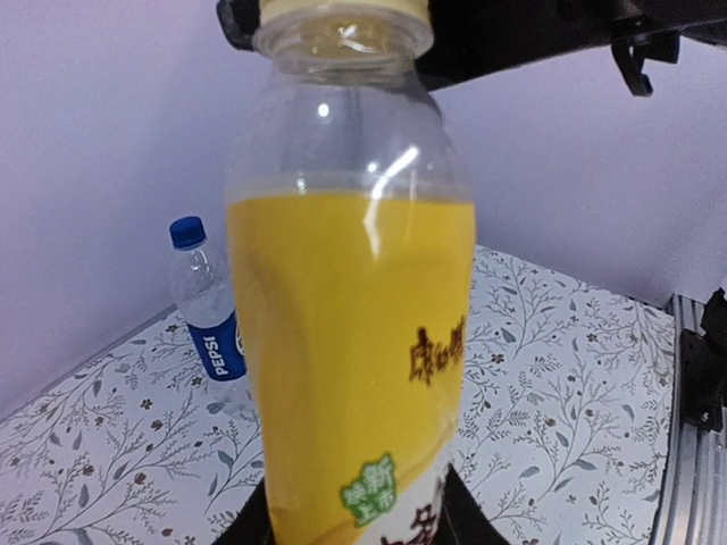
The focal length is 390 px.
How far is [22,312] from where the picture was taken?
390 mm

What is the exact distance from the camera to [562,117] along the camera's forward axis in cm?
56.5

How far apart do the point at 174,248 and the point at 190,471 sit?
0.780 ft

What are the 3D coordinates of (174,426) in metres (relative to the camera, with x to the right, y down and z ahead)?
(-0.218, 0.186, 0.394)

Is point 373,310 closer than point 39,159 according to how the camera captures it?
Yes

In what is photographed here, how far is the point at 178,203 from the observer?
56.1 centimetres

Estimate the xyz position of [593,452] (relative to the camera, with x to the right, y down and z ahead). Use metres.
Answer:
(0.260, 0.205, 0.343)

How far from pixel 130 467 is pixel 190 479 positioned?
0.079 metres

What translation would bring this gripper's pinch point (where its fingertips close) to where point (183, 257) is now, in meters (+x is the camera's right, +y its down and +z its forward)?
(-0.152, -0.061, 0.217)

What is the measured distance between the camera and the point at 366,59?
0.174 ft

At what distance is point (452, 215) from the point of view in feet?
0.166

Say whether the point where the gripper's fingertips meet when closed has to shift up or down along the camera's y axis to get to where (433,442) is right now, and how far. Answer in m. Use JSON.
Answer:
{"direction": "up", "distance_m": 0.027}

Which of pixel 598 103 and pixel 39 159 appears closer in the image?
pixel 39 159

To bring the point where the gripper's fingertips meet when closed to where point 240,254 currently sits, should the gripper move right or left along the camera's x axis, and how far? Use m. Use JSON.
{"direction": "left", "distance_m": 0.016}

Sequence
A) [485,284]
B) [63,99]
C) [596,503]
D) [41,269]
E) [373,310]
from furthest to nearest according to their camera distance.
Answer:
[485,284], [41,269], [63,99], [596,503], [373,310]

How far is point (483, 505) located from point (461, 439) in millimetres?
81

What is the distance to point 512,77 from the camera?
0.581m

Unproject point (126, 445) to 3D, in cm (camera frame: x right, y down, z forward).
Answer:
(-27.2, 20.8, 36.4)

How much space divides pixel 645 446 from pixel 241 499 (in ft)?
1.483

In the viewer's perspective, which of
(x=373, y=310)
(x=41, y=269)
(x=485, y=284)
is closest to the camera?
(x=373, y=310)

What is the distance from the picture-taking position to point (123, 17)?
378 mm

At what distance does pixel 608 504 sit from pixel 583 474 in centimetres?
4.6

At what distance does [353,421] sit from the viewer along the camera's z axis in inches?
1.78

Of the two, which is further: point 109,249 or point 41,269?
point 109,249

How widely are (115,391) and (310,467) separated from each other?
52.0 cm

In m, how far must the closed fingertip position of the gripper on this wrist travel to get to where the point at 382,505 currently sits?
0.051

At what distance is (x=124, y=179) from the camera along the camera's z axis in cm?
47.1
